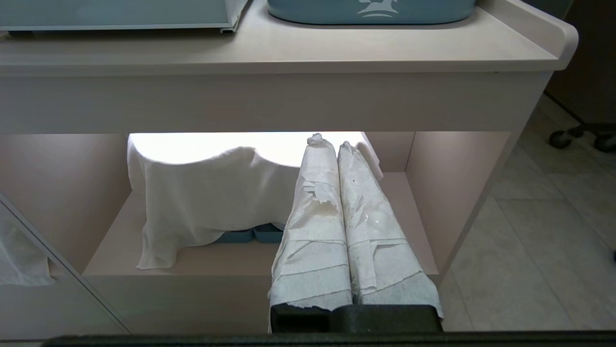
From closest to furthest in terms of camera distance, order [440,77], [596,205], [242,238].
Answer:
[440,77] < [242,238] < [596,205]

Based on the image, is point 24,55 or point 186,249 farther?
point 186,249

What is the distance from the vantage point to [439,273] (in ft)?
2.276

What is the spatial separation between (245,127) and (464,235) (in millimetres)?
460

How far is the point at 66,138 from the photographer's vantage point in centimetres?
64.9

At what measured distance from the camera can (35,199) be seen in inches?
23.09

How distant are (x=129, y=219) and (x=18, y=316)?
40.3cm

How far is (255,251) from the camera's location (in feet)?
2.418

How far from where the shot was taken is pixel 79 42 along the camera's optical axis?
1.331ft

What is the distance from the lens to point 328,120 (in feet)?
1.382

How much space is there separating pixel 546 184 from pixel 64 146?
1789 mm

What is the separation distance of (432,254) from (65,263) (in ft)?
2.667

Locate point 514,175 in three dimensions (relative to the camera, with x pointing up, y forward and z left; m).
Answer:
(0.000, 1.466, -0.965)

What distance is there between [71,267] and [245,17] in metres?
0.641

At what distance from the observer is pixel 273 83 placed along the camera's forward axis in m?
0.381

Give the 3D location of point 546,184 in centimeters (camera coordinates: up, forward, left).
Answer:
(-4.2, 142.8, -109.0)

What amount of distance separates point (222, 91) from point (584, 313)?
1.345 meters

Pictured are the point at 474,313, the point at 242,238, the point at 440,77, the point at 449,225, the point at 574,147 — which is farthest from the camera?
the point at 574,147

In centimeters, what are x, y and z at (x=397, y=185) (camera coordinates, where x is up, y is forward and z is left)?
(-2.9, 90.5, -25.3)

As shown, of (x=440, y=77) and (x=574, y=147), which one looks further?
(x=574, y=147)

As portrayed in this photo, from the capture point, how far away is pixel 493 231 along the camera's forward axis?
4.100ft

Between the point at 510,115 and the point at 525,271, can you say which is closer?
the point at 510,115

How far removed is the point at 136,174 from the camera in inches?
27.55
